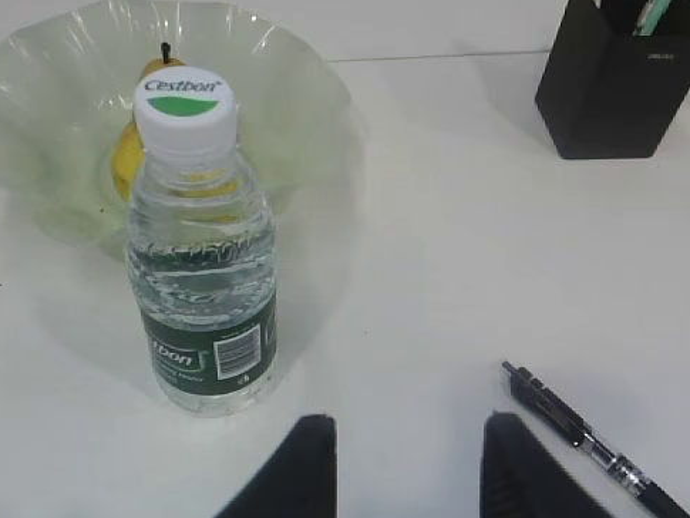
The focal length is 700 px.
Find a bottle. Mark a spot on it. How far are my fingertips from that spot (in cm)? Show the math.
Where the fingertips would meet: pixel (410, 465), depth ≈ 12.0 cm
Bottle: pixel (207, 248), depth ≈ 25.7 cm
Ahead = object depth − fingertip depth = 25.7 − 12.0 = 13.7 cm
Right of the fingertips ≈ -7.2 cm
Down from the fingertips ≈ -4.4 cm
Distance = √(ahead² + right² + down²) = √(13.7² + (-7.2)² + (-4.4)²) = 16.1 cm
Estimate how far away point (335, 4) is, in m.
0.597
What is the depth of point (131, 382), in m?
0.356
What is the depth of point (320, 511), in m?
0.100
